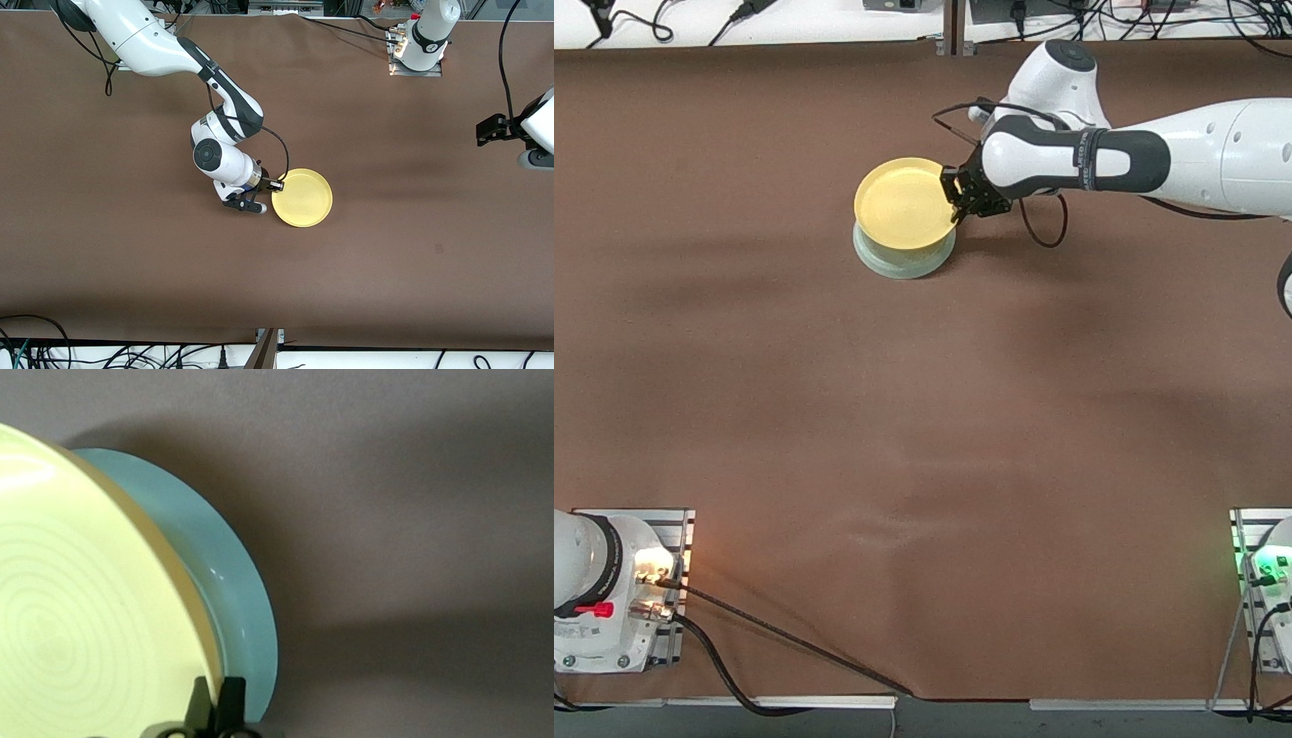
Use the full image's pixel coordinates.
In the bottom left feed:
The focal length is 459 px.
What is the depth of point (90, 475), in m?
0.136
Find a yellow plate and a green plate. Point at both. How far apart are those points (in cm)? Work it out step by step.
Yellow plate: pixel (26, 609), depth ≈ 19.5 cm
Green plate: pixel (239, 598), depth ≈ 19.2 cm
Difference across the image ≈ 9.1 cm
Depth difference = 19.5 - 19.2 = 0.3 cm
Straight-line distance = sqrt(difference across the image^2 + depth difference^2) = sqrt(9.1^2 + 0.3^2) = 9.1 cm
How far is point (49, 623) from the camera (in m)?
0.192
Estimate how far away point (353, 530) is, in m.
0.176
